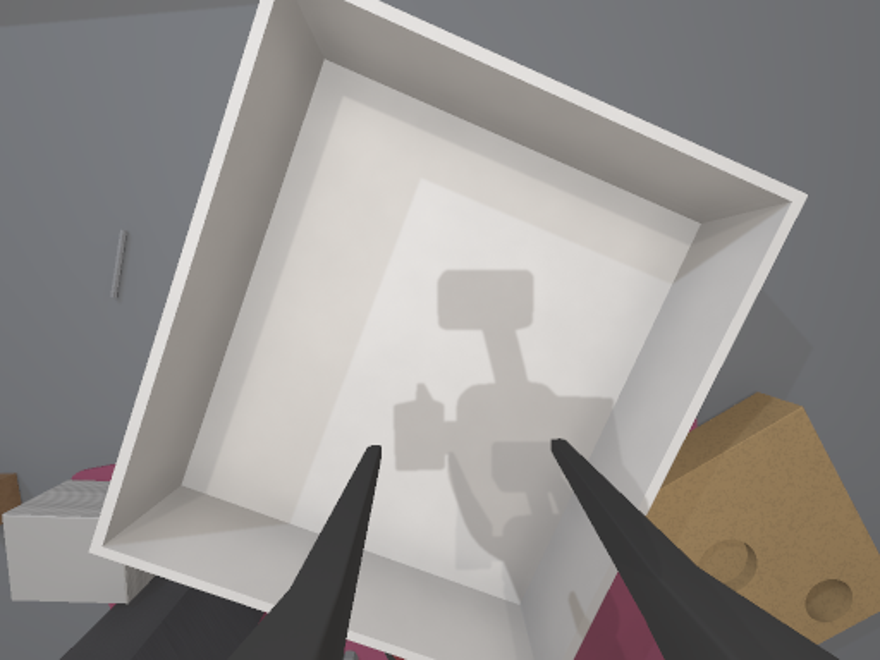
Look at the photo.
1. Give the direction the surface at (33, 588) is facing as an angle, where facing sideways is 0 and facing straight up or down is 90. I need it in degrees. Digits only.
90
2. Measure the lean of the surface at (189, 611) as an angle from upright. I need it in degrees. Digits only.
0
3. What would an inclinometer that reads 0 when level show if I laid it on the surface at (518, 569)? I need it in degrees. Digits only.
0
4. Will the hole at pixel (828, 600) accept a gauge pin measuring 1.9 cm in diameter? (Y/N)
Y
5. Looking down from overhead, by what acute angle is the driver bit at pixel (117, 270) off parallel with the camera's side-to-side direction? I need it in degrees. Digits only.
75
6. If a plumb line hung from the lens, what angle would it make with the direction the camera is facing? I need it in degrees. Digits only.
7
